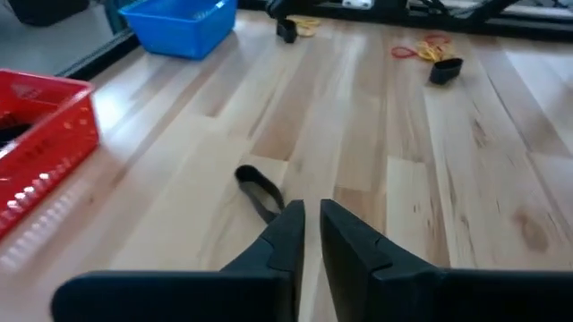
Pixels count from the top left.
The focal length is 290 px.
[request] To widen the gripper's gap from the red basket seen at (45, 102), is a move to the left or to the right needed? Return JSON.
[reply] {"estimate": "right"}
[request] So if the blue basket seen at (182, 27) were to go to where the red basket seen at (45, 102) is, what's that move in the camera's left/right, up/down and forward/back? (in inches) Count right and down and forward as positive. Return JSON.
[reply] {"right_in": -3.7, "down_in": 4.5, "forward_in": -3.7}
